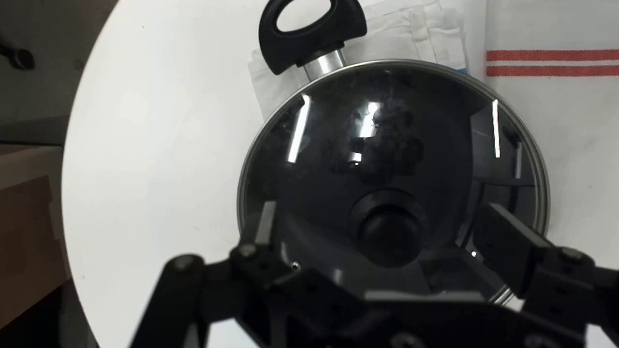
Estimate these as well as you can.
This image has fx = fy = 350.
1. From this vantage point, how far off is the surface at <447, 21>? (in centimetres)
35.6 centimetres
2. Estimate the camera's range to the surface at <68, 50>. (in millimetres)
1224 millimetres
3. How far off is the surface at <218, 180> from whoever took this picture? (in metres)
0.436 metres
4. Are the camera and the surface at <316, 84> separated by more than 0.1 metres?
Yes
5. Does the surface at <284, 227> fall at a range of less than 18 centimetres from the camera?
No
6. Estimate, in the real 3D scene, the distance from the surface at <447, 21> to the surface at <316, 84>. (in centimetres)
17.2 centimetres
